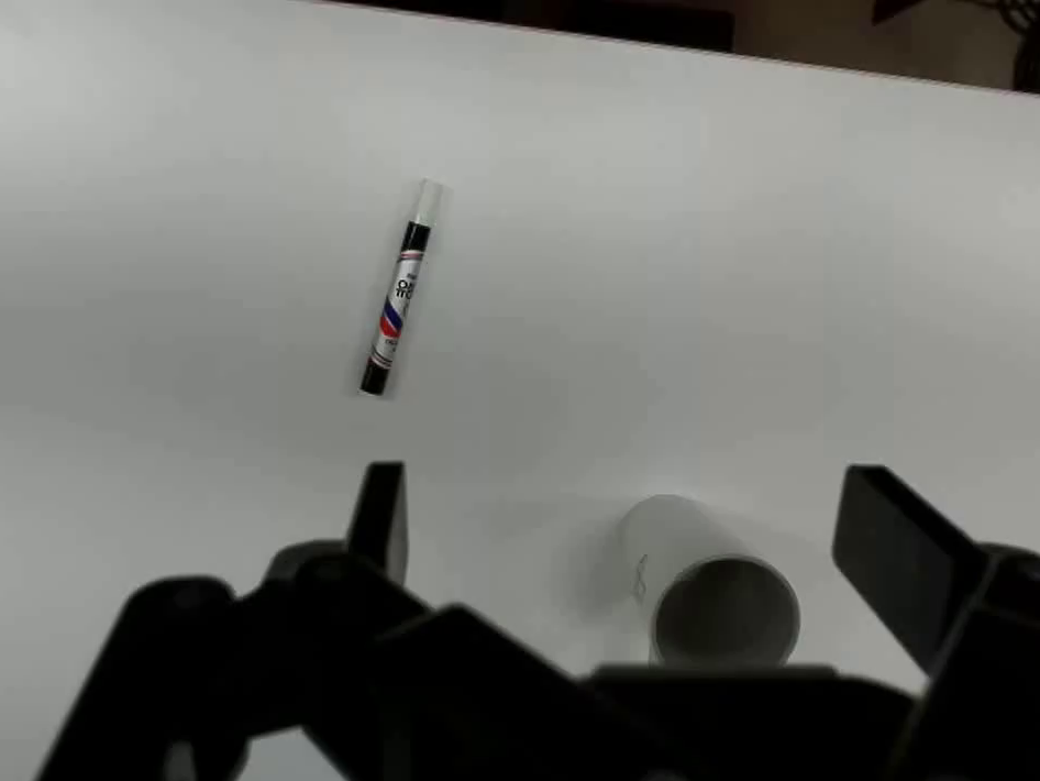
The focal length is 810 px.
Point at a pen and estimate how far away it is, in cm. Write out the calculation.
Location: (420, 227)
Edges: (372, 392), (431, 182)
Apparent size = √((431 − 372)² + (392 − 182)²) = 218 px
Real size ≈ 14.1 cm
Distance = focal length × real size / apparent size = 810 × 14.1 / 218 = 52.4 cm
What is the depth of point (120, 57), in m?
0.498
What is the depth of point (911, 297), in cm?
54.3
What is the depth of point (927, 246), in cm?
53.6
